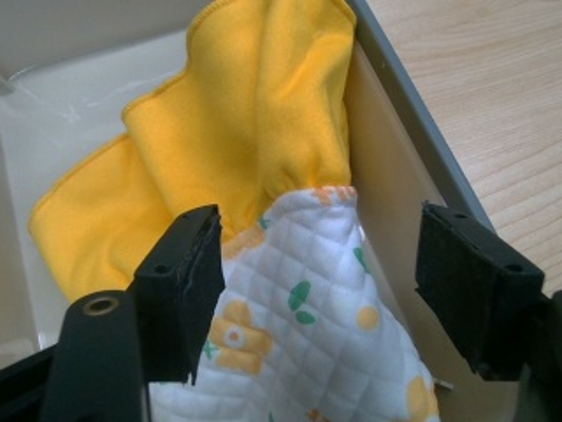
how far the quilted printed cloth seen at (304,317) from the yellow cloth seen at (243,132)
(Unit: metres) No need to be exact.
0.07 metres.
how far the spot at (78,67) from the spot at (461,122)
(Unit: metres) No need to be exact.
0.24 metres.
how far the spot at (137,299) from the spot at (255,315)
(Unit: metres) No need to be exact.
0.08 metres.
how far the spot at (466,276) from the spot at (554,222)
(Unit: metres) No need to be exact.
0.18 metres.
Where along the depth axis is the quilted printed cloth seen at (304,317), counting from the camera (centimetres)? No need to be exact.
12 centimetres.
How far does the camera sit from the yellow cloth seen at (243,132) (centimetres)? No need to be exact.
14 centimetres.
